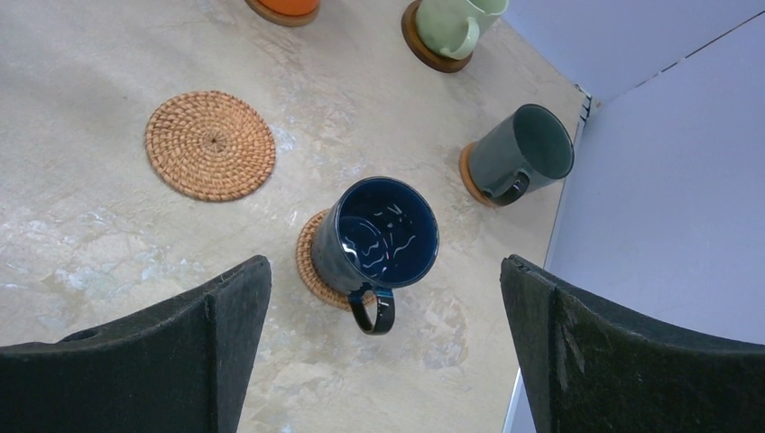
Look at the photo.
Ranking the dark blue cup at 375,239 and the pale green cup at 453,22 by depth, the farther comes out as the pale green cup.
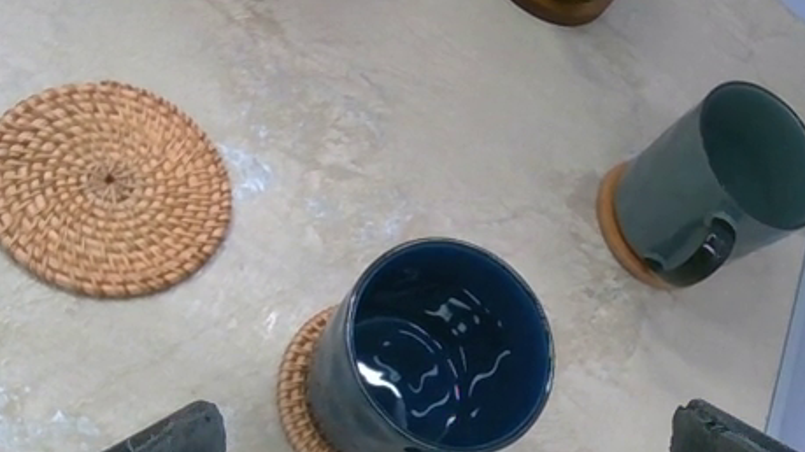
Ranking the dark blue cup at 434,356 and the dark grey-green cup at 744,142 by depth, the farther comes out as the dark grey-green cup.
